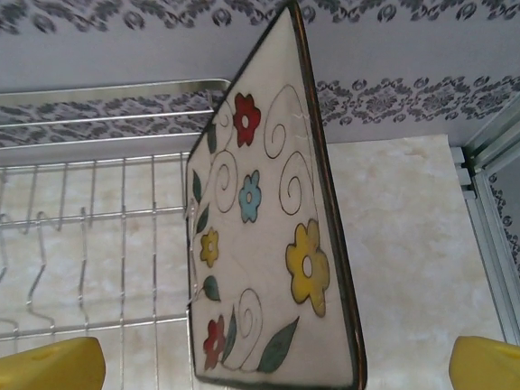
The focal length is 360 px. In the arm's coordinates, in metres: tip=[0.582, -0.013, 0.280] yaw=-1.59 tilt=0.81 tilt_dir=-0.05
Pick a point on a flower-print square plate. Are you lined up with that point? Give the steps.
Flower-print square plate: pixel (273, 320)
Spot straight below the gripper: (269, 354)
Gap right in the image ≈ 0.003 m
Gap up in the image ≈ 0.018 m
Image right, in the arm's axes = (cos(yaw), sin(yaw)) = (cos(-1.59), sin(-1.59)) = (-0.019, -1.000)
Image up, in the arm's axes = (-sin(yaw), cos(yaw)) = (1.000, -0.019)
Move = gap right × image right + gap up × image up = 0.003 × (-0.019, -1.000) + 0.018 × (1.000, -0.019) = (0.018, -0.003) m
Target = tip + move = (0.582, -0.013) + (0.018, -0.003) = (0.600, -0.016) m
Length of the move = √(0.018² + (-0.003)²) = 0.018 m
Lined up (within 0.02 m)? 0.018 < 0.02, so yes
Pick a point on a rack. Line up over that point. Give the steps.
Rack: pixel (88, 248)
Spot straight below the gripper: (269, 354)
Gap right in the image ≈ -0.184 m
Gap up in the image ≈ 0.102 m
Image right, in the arm's axes = (cos(yaw), sin(yaw)) = (cos(-1.59), sin(-1.59)) = (-0.019, -1.000)
Image up, in the arm's axes = (-sin(yaw), cos(yaw)) = (1.000, -0.019)
Move = gap right × image right + gap up × image up = -0.184 × (-0.019, -1.000) + 0.102 × (1.000, -0.019) = (0.105, 0.182) m
Target = tip + move = (0.582, -0.013) + (0.105, 0.182) = (0.687, 0.169) m
Length of the move = √(0.105² + 0.182²) = 0.210 m
Lined up already (within 0.02 m)? 0.210 ≥ 0.02, so no
